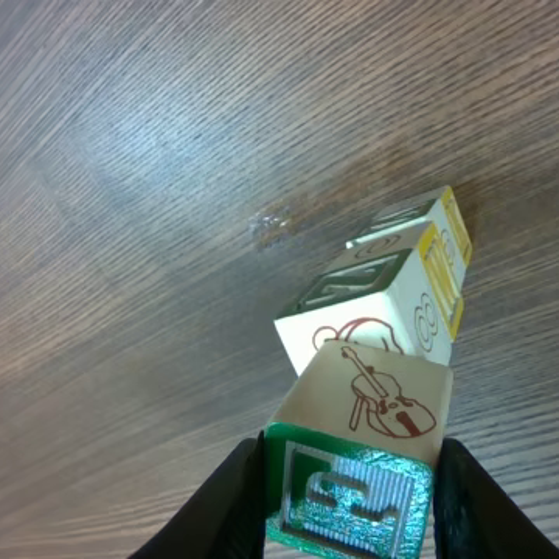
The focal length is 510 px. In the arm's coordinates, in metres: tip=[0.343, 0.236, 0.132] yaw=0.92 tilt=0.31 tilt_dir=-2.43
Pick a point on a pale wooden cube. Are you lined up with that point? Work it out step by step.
Pale wooden cube: at (382, 302)
Going straight down, the gripper lands at: (351, 463)
Gap right in the image ≈ 0.000 m
Gap up in the image ≈ 0.024 m
Image right, in the arm's axes = (cos(yaw), sin(yaw)) = (cos(0.92), sin(0.92)) = (0.606, 0.796)
Image up, in the arm's axes = (-sin(yaw), cos(yaw)) = (-0.796, 0.606)
Move = gap right · image right + gap up · image up = 0.000 · (0.606, 0.796) + 0.024 · (-0.796, 0.606) = (-0.019, 0.015) m
New position = tip + move = (0.343, 0.236) + (-0.019, 0.015) = (0.324, 0.251) m
Length of the move = √((-0.019)² + 0.015²) = 0.024 m
Lined up (within 0.02 m)? 0.024 ≥ 0.02, so no
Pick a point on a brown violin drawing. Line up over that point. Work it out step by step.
Brown violin drawing: at (399, 418)
Going straight down, the gripper lands at: (351, 463)
Gap right in the image ≈ 0.008 m
Gap up in the image ≈ 0.010 m
Image right, in the arm's axes = (cos(yaw), sin(yaw)) = (cos(0.92), sin(0.92)) = (0.606, 0.796)
Image up, in the arm's axes = (-sin(yaw), cos(yaw)) = (-0.796, 0.606)
Move = gap right · image right + gap up · image up = 0.008 · (0.606, 0.796) + 0.010 · (-0.796, 0.606) = (-0.003, 0.012) m
New position = tip + move = (0.343, 0.236) + (-0.003, 0.012) = (0.340, 0.248) m
Length of the move = √((-0.003)² + 0.012²) = 0.012 m
Lined up before moving (within 0.02 m)? 0.012 < 0.02, so yes
